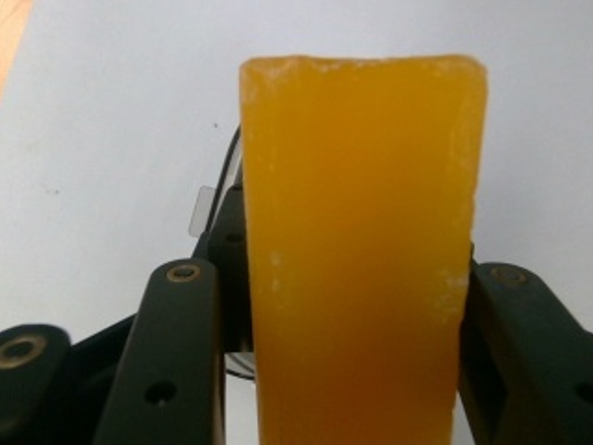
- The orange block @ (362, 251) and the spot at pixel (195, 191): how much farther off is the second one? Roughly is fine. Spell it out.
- Fifteen centimetres
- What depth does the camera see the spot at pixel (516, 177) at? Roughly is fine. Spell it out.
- Twenty centimetres
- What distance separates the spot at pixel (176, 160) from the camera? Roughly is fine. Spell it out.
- Twenty-two centimetres
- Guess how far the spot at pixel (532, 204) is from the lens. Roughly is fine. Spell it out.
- Twenty centimetres
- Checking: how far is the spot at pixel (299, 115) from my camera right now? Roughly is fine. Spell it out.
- Six centimetres
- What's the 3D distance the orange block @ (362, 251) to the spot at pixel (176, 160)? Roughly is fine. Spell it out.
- Eighteen centimetres
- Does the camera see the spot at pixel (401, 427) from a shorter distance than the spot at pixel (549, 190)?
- Yes
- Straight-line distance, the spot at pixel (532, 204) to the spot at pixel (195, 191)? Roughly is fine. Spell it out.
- Eighteen centimetres
